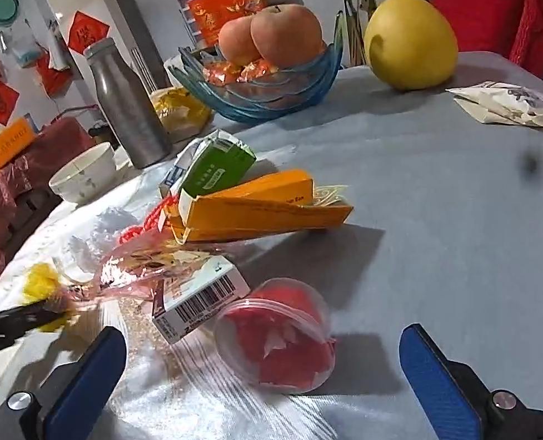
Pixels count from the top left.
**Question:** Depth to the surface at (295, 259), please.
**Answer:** roughly 221mm

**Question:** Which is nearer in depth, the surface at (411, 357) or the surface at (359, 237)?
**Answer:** the surface at (411, 357)

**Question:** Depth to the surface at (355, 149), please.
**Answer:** roughly 313mm

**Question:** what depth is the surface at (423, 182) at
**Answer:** roughly 241mm

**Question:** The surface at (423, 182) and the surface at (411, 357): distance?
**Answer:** roughly 177mm

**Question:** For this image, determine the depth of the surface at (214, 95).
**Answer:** roughly 446mm

